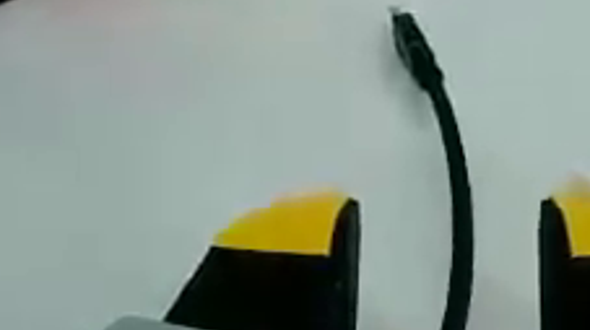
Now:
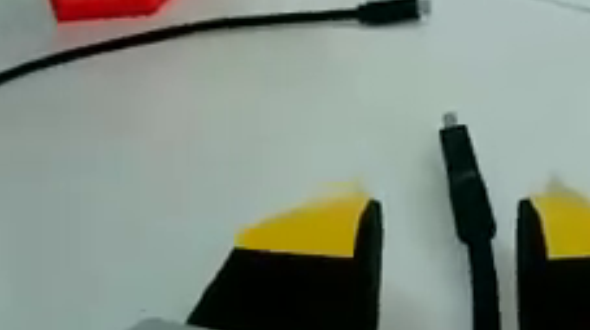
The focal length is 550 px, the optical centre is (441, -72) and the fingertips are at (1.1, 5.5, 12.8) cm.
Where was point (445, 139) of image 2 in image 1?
[396, 21]
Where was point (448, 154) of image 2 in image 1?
[398, 31]
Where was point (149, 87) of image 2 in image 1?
[115, 13]
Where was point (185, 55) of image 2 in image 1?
out of view
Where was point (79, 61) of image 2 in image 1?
out of view
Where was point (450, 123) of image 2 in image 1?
[397, 12]
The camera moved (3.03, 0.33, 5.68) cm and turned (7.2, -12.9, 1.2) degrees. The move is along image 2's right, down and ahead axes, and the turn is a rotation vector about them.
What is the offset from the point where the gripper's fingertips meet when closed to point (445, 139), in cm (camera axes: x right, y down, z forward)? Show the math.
In image 1: (396, 21)
Lens distortion: small
With the camera's turn undone = (396, 21) rotated by (-7.2, 12.9, -1.2) degrees = (524, 95)
Disparity in x = 524 - 445 = 79 px
Pixels from centre = 524 - 441 = 83 px
Depth = (focal length × move right - pixels from centre × move ahead) / disparity = (550 × 3.03 - 83 × 5.68) / 79 = (1666.5 - 471.44) / 79 = 1195.06 / 79 = 15.1 cm
Right of the camera ≈ 0.1 cm
Down from the camera ≈ 6.1 cm
Offset = (right, down, depth) - fingertips = (0.1, 6.1, 15.1) - (1.1, 5.5, 12.8) = (-1.0, 0.6, 2.3) cm
If I closed now, would that point be between the fingertips? no
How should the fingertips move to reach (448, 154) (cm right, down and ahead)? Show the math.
In image 1: (398, 31)
Lens distortion: significant, but it mostly cancels in the depth
With the camera's turn undone = (398, 31) rotated by (-7.2, 12.9, -1.2) degrees = (526, 106)
Disparity in x = 526 - 448 = 78 px
Pixels from centre = 526 - 441 = 85 px
Depth = (focal length × move right - pixels from centre × move ahead) / disparity = (550 × 3.03 - 85 × 5.68) / 78 = (1666.5 - 482.8) / 78 = 1183.7 / 78 = 15.2 cm
Right of the camera ≈ 0.2 cm
Down from the camera ≈ 6.7 cm
Offset = (right, down, depth) - fingertips = (0.2, 6.7, 15.2) - (1.1, 5.5, 12.8) = (-0.9, 1.2, 2.4) cm
If I closed now, would that point be between the fingertips? no
